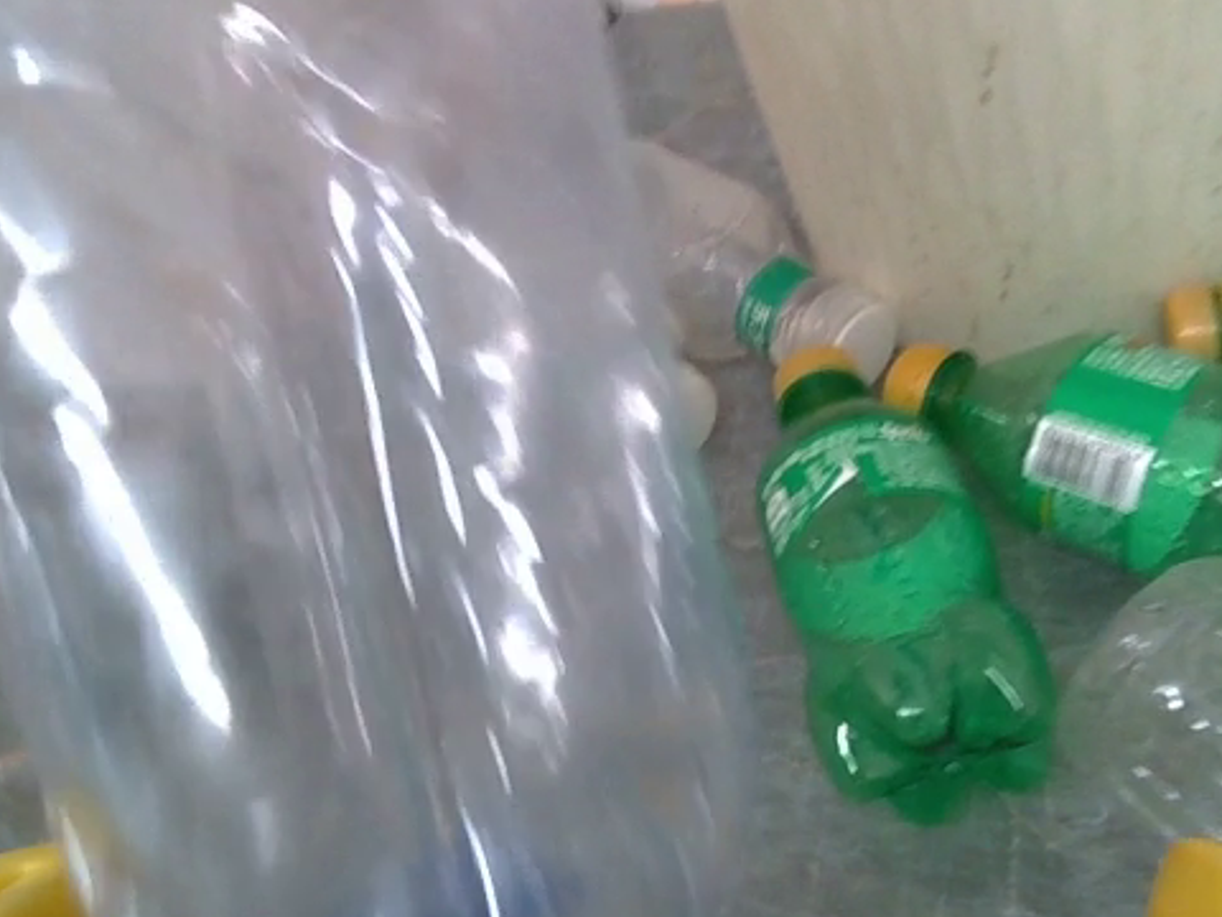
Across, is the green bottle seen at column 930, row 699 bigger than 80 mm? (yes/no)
No.
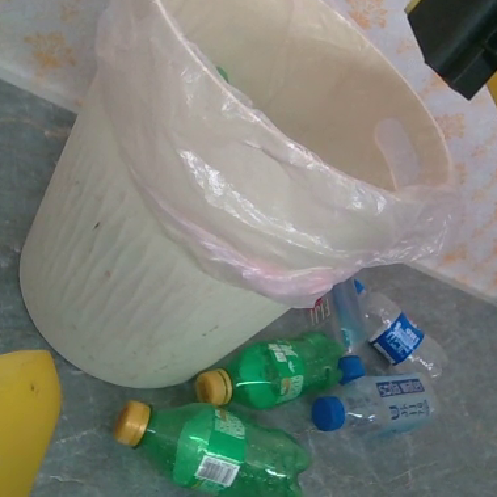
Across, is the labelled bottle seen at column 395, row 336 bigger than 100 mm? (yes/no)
No.
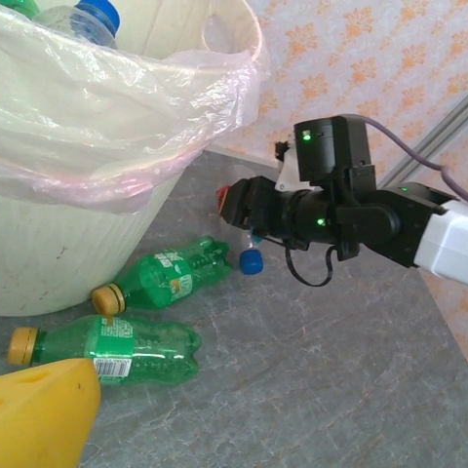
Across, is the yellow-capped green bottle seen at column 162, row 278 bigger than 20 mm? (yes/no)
Yes.
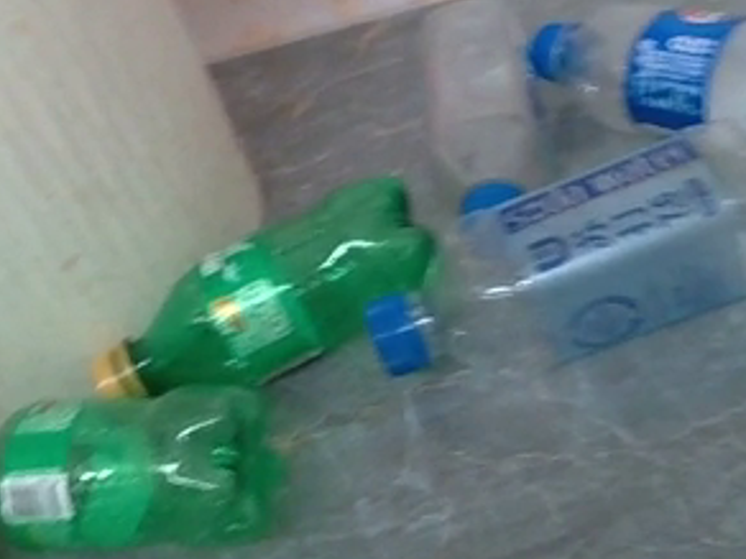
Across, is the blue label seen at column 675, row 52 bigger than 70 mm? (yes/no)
No.
